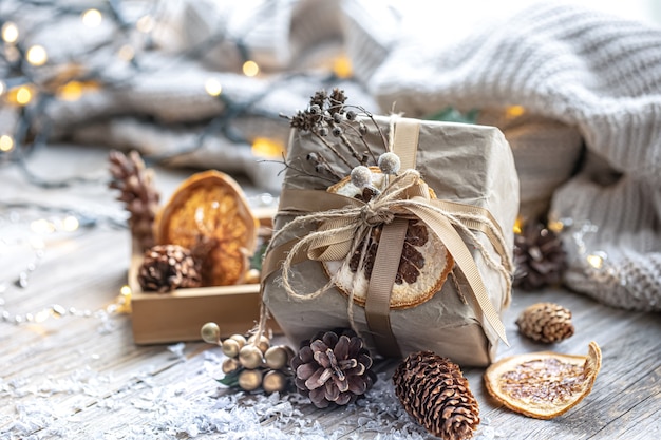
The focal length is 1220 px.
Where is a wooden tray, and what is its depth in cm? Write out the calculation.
Pixel: (193, 308)
Edge pixels: (131, 313), (260, 303)
Apparent size = √((260 − 131)² + (313 − 303)²) = 129 px
Actual size ≈ 8.5 cm
Distance = focal length × actual size ÷ apparent size = 1220 × 8.5 ÷ 129 = 80.4 cm
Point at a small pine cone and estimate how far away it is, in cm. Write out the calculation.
Pixel: (135, 194)
Edge pixels: (123, 153), (150, 247)
Apparent size = √((150 − 123)² + (247 − 153)²) = 98 px
Actual size ≈ 7.1 cm
Distance = focal length × actual size ÷ apparent size = 1220 × 7.1 ÷ 98 = 88.4 cm
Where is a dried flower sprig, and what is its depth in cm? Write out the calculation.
Pixel: (336, 132)
Edge pixels: (310, 97), (364, 166)
Apparent size = √((364 − 310)² + (166 − 97)²) = 88 px
Actual size ≈ 5.2 cm
Distance = focal length × actual size ÷ apparent size = 1220 × 5.2 ÷ 88 = 72.1 cm
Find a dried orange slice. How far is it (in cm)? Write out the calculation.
Pixel: (412, 263)
Edge pixels: (327, 190), (435, 292)
Apparent size = √((435 − 327)² + (292 − 190)²) = 149 px
Actual size ≈ 8.7 cm
Distance = focal length × actual size ÷ apparent size = 1220 × 8.7 ÷ 149 = 71.2 cm
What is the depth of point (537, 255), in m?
0.862
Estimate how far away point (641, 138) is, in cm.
82.4
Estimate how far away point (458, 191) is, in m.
0.722
